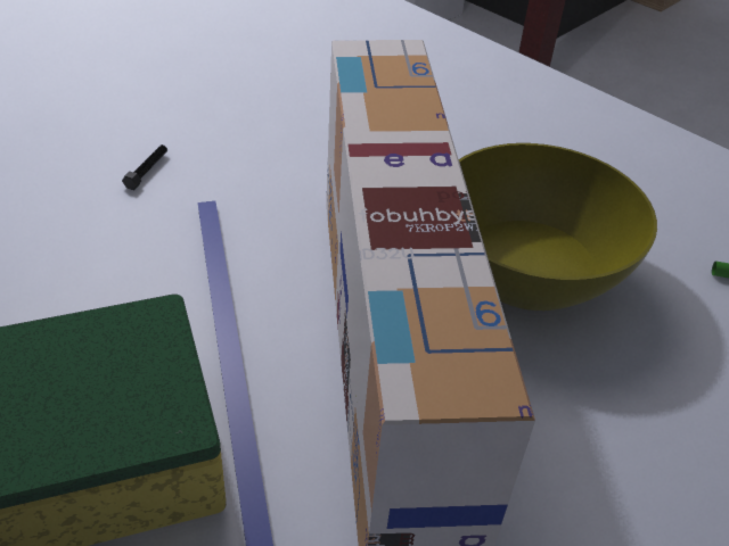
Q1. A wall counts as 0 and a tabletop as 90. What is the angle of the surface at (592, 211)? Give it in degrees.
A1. 30

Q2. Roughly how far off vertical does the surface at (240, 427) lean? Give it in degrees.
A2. 90

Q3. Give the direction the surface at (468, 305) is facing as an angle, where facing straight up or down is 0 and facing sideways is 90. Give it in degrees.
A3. 0

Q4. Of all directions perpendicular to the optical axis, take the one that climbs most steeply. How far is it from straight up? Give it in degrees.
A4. 43

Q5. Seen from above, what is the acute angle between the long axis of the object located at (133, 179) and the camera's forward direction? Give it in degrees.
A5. 18

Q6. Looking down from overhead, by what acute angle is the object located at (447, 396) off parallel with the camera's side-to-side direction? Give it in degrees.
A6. 85

